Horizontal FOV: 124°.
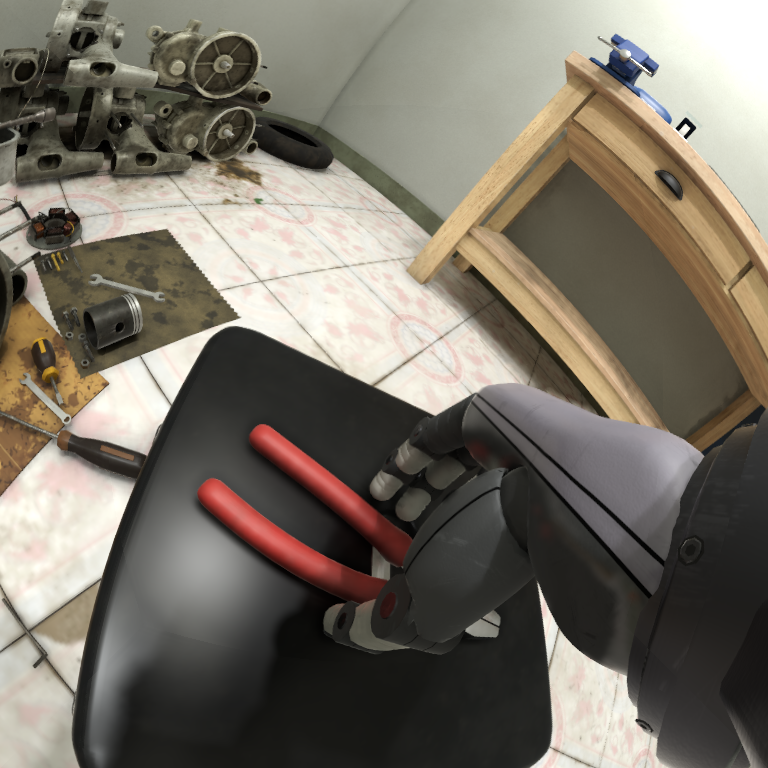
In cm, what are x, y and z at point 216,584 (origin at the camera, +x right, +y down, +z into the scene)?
(-6.8, 8.1, 11.7)

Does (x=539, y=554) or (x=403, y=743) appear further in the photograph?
(x=403, y=743)

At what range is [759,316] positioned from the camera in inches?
23.11

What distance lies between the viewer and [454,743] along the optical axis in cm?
11.2

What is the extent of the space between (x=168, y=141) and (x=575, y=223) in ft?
4.977

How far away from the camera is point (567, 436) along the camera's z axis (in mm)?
65

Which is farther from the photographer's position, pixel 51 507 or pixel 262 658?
pixel 51 507

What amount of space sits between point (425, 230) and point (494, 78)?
0.840 meters

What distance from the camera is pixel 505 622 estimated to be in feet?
0.595

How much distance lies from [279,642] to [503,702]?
0.461ft

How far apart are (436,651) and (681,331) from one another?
1696 mm

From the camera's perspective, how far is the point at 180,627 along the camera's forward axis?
9.7 centimetres

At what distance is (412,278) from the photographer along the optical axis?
3.579ft

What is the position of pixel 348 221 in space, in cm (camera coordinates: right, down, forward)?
(-11.9, -54.7, 110.8)

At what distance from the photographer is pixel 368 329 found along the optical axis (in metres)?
0.760

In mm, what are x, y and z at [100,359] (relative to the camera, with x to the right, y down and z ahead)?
(-369, -32, 360)

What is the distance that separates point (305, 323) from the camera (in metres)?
0.650

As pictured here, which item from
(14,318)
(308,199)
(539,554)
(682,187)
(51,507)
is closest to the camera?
(539,554)

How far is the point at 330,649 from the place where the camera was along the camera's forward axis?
12.4cm

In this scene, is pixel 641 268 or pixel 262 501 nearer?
pixel 262 501

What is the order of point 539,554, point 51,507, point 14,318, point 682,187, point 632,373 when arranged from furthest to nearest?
point 632,373
point 682,187
point 14,318
point 51,507
point 539,554

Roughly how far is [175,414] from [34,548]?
0.931ft

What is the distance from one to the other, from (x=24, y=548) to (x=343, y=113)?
2097mm
